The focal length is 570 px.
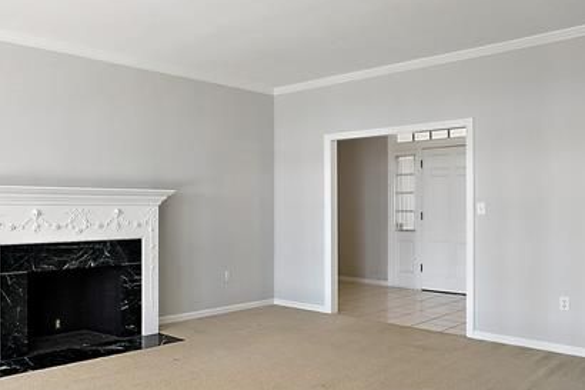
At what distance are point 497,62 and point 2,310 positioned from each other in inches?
187

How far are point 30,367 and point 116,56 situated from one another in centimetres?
294

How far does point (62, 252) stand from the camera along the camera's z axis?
4.49 meters

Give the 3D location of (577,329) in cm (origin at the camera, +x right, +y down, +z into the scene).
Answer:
(226, 111, 509)

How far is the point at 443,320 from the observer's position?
21.2 feet

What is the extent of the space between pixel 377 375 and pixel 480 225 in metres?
2.03

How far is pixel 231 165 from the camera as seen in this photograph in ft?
21.4

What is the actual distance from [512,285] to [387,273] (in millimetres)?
4031

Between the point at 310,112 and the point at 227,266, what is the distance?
2022 millimetres

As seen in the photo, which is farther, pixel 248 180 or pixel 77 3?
pixel 248 180

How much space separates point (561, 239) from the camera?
5.18m

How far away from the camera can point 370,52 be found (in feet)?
18.3

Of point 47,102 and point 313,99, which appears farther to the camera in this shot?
point 313,99

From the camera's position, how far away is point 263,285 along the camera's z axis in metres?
6.86

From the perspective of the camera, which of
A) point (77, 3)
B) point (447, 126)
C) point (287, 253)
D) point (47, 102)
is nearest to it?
point (77, 3)

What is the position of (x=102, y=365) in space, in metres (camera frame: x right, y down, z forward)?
(-1.45, 1.30, 4.07)

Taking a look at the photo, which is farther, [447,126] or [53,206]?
[447,126]

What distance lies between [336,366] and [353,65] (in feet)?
10.2

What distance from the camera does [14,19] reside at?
13.6 feet

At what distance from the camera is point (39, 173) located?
4599 millimetres

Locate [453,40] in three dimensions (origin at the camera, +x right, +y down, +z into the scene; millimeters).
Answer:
(1320, -1306, 5340)

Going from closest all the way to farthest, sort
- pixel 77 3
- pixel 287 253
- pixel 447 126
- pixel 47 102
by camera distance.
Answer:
1. pixel 77 3
2. pixel 47 102
3. pixel 447 126
4. pixel 287 253

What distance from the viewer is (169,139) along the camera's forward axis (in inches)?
229
